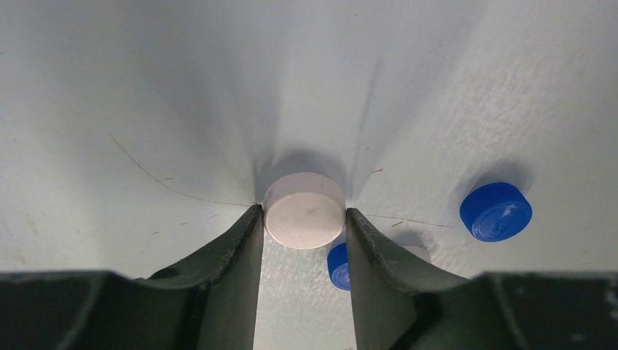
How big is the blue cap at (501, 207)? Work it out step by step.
True size: about 2.9 cm
Edges: (468, 230), (521, 194)
Apparent size = sqrt((521 - 468)^2 + (230 - 194)^2) = 64 px
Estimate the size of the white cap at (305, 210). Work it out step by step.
True size: about 3.7 cm
Edges: (264, 210), (345, 210)
Apparent size = 345 - 264 = 81 px
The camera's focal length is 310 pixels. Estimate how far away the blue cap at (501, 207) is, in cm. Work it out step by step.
Depth = focal length * true size / apparent size = 310 * 2.9 / 64 = 14.0 cm
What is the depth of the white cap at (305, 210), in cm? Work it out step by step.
Depth = focal length * true size / apparent size = 310 * 3.7 / 81 = 14.2 cm
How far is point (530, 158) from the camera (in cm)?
14.4
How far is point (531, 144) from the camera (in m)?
0.140
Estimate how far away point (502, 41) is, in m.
0.113
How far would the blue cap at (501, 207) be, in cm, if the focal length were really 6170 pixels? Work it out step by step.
Depth = focal length * true size / apparent size = 6170 * 2.9 / 64 = 279.6 cm
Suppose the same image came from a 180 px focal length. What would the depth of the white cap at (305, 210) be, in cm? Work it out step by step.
Depth = focal length * true size / apparent size = 180 * 3.7 / 81 = 8.2 cm
